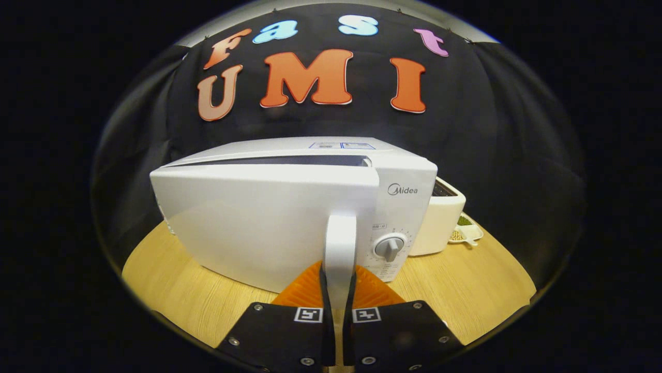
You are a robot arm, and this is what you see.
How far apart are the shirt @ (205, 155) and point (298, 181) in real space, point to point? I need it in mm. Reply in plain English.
This photo doesn't show any shirt.
Is there a microwave in this image? Reply YES or NO.
YES.
